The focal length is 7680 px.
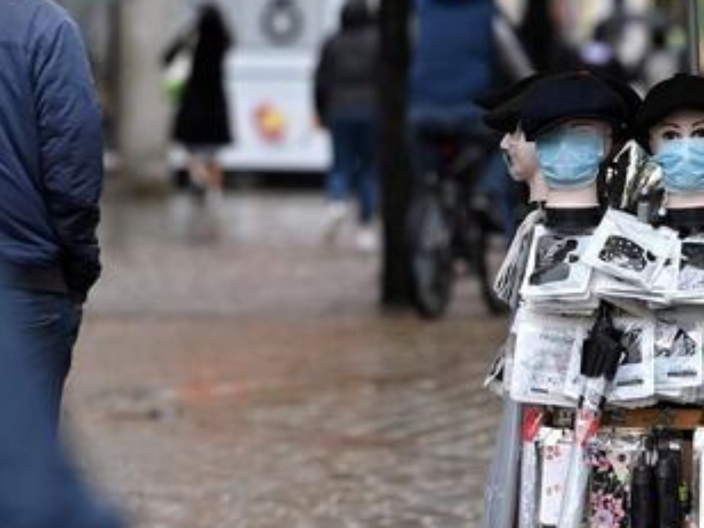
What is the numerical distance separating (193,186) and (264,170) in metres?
10.0

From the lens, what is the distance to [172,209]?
65.4 meters

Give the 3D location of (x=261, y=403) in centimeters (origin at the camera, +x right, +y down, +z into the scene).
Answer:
(-37, 57, 3144)

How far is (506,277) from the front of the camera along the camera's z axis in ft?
47.6

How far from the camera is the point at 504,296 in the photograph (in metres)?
14.4

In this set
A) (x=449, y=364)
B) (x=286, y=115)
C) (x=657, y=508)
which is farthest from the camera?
(x=286, y=115)

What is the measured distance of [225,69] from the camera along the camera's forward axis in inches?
2546

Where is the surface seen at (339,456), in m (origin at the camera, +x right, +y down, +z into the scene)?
(-0.05, 0.69, 27.52)

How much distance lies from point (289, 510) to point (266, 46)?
49963mm

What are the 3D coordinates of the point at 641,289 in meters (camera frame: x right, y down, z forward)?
(0.52, 0.05, 13.88)

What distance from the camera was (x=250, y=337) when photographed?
38342 mm

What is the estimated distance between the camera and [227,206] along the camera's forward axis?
66865 millimetres

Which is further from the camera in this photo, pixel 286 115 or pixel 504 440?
pixel 286 115

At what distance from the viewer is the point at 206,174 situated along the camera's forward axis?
63.0 m

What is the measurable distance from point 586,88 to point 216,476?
12205 mm

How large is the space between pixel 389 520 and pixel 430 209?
15947mm

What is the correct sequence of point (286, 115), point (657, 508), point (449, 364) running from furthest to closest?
point (286, 115) → point (449, 364) → point (657, 508)

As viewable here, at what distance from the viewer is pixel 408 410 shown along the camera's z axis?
30790 millimetres

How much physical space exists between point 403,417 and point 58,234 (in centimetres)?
1390

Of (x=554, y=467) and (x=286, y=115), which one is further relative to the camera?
(x=286, y=115)

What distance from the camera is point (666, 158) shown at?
1416cm

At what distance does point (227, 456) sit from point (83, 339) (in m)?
10.7

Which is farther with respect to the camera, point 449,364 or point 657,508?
point 449,364
